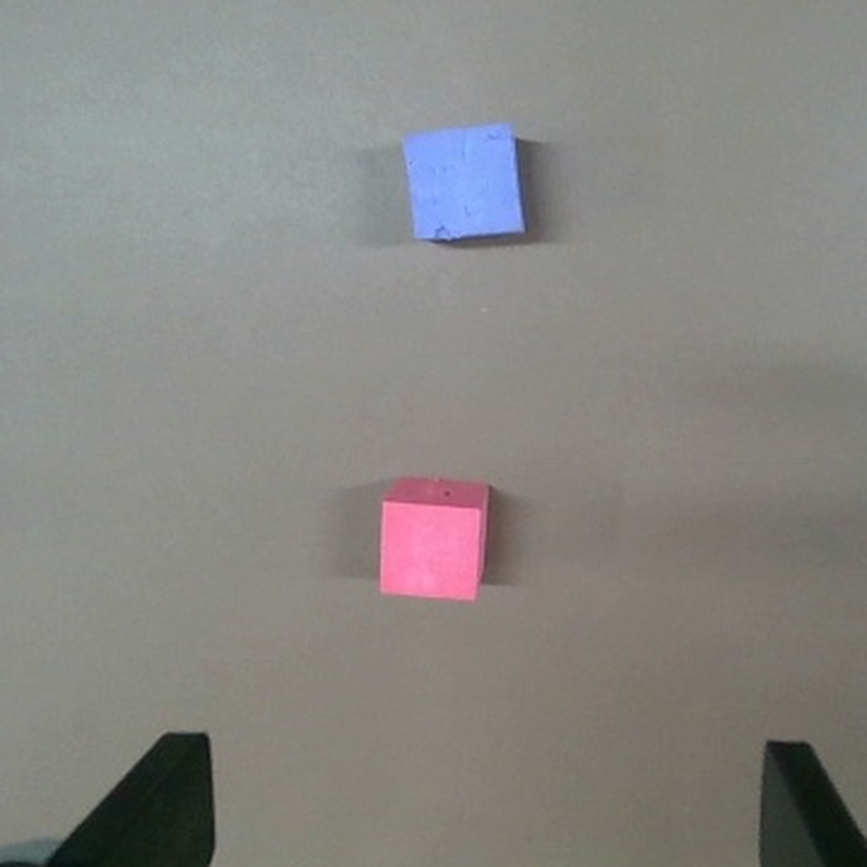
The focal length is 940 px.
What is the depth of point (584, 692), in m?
0.648
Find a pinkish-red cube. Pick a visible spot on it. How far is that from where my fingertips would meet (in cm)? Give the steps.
Where the fingertips would meet: pixel (488, 794), depth ≈ 16.4 cm
Pinkish-red cube: pixel (432, 540), depth ≈ 56.7 cm
Forward = object depth − fingertip depth = 56.7 − 16.4 = 40.3 cm
Right of the fingertips ≈ -5.9 cm
Down from the fingertips ≈ -0.2 cm
Straight-line distance = √(forward² + right² + down²) = √(40.3² + (-5.9)² + (-0.2)²) = 40.7 cm
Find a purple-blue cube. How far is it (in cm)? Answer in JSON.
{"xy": [463, 184], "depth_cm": 52.6}
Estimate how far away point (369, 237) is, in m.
0.589
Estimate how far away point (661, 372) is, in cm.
60.4
